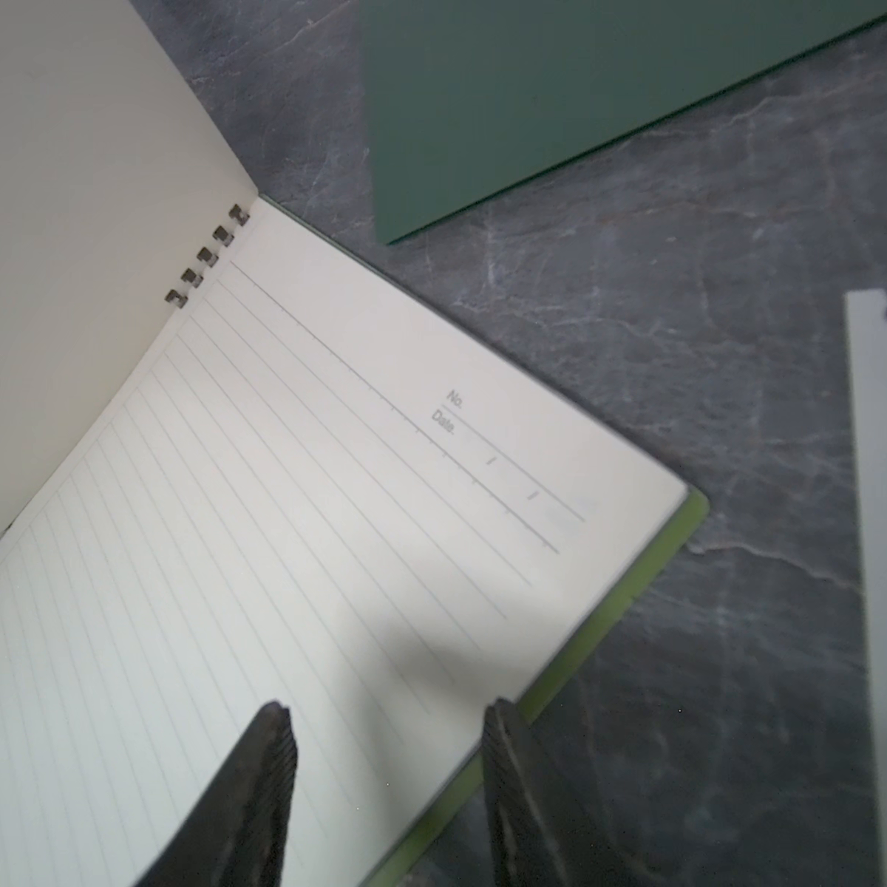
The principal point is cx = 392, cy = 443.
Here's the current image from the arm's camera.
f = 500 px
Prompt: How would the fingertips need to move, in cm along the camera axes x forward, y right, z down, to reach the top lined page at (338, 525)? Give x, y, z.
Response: (3.3, -1.3, -3.1)

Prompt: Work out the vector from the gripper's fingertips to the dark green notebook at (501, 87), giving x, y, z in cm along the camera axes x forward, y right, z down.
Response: (6.1, 3.5, -15.5)

